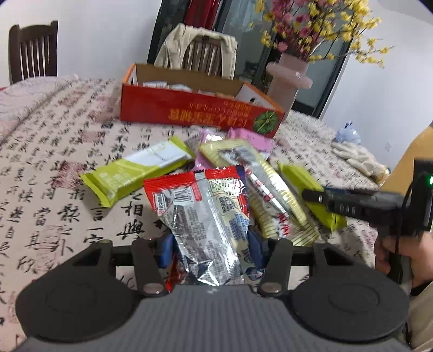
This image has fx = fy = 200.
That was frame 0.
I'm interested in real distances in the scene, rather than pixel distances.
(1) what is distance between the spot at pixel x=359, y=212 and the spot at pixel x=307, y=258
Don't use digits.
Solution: One hundred thirty millimetres.
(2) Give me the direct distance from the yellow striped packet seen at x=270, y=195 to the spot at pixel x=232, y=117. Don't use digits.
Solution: Two hundred fifteen millimetres.
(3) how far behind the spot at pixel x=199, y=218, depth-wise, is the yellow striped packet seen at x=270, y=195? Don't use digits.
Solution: Seventy-two millimetres.
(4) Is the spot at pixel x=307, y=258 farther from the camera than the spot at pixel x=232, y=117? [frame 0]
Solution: No.
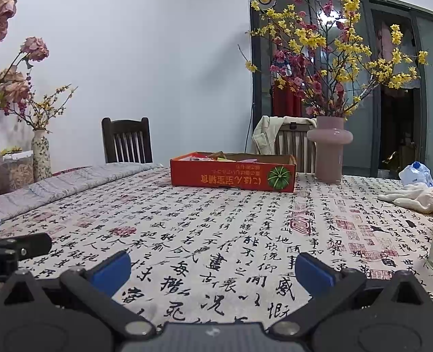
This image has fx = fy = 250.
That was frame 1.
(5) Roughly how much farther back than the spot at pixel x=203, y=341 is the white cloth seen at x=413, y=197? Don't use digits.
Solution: Four hundred five millimetres.
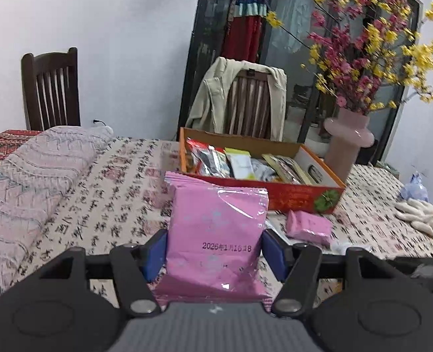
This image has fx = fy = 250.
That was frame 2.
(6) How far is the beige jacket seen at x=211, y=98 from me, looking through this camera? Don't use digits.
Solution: One thousand two hundred forty-nine millimetres.
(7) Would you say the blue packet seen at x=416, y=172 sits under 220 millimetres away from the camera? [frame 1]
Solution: No.
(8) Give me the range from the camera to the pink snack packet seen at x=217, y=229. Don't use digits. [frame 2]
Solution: One hundred thirty-seven millimetres.
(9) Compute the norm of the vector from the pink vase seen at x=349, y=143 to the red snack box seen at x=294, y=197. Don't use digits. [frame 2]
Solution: Two hundred seventy-eight millimetres.
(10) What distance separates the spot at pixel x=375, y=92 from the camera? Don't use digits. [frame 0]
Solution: One thousand seven hundred ninety-seven millimetres.
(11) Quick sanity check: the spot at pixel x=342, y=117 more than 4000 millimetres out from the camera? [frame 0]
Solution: No.
